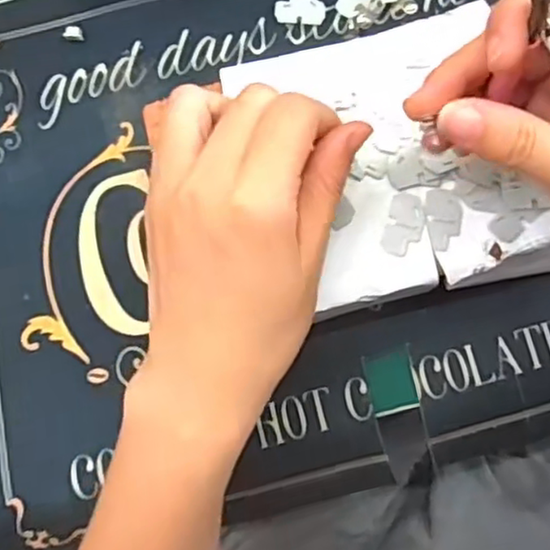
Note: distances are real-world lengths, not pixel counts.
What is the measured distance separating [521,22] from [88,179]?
9.25 inches

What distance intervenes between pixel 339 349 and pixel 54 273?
0.147 m

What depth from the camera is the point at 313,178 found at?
234mm

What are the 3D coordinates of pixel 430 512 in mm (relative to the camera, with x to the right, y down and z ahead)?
(99, 142, 432)

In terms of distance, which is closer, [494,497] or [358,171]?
[358,171]

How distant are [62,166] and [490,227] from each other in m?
0.218

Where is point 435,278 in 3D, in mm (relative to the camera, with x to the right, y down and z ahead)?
(69, 0, 274)

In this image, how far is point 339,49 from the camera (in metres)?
0.281

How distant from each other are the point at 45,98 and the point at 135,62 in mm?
51

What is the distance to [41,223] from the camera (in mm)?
343

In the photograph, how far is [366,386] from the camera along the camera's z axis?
321mm

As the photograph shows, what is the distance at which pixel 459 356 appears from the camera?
0.316 metres

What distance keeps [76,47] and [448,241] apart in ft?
0.732

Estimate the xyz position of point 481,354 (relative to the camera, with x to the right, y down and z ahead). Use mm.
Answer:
(99, 36, 315)

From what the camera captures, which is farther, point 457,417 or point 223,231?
point 457,417

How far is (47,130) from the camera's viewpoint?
0.344 metres

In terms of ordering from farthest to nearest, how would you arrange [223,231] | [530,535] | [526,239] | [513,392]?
[530,535] → [513,392] → [526,239] → [223,231]

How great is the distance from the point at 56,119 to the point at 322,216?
181 mm

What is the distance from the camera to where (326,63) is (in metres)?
0.281

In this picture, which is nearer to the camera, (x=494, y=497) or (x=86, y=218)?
(x=86, y=218)

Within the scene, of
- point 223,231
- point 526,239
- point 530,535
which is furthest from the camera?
point 530,535

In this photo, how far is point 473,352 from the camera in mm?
315

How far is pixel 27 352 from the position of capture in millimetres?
341
